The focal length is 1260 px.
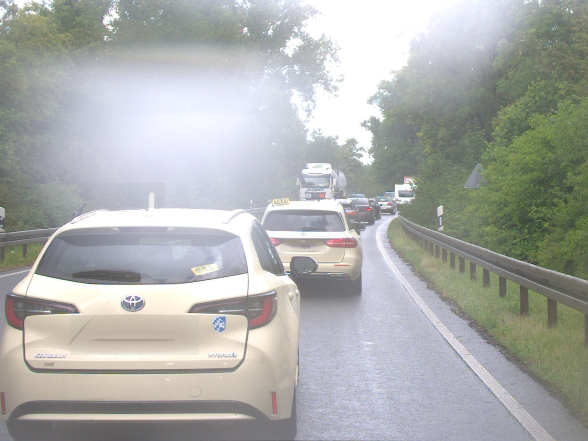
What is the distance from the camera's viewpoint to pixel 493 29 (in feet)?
176

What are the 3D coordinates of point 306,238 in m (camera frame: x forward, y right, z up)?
(18.90, 0.18, -0.27)

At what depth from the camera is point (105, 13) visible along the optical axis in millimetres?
57599

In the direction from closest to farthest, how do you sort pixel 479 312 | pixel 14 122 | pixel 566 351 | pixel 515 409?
pixel 515 409, pixel 566 351, pixel 479 312, pixel 14 122

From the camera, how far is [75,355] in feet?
22.2

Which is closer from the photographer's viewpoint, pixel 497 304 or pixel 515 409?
pixel 515 409

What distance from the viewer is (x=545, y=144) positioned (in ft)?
101

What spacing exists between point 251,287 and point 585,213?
2004 centimetres

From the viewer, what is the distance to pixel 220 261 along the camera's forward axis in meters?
7.66

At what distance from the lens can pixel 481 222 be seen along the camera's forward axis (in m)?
38.2

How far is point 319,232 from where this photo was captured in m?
18.9

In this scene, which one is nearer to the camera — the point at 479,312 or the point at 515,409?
the point at 515,409

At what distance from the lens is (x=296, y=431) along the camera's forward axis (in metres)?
7.18

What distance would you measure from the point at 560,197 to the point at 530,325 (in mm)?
16046

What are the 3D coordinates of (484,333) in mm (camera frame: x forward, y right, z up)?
(14205, 2155, -1267)

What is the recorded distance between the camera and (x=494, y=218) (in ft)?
105

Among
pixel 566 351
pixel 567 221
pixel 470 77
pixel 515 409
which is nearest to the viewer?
pixel 515 409

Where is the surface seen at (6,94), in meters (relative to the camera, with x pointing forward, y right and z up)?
(43.45, -9.91, 4.31)

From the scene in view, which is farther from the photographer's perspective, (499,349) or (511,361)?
(499,349)

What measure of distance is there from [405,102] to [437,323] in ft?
146

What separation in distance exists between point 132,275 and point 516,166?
2810 centimetres

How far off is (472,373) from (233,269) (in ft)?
14.9

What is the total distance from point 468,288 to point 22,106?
93.2ft
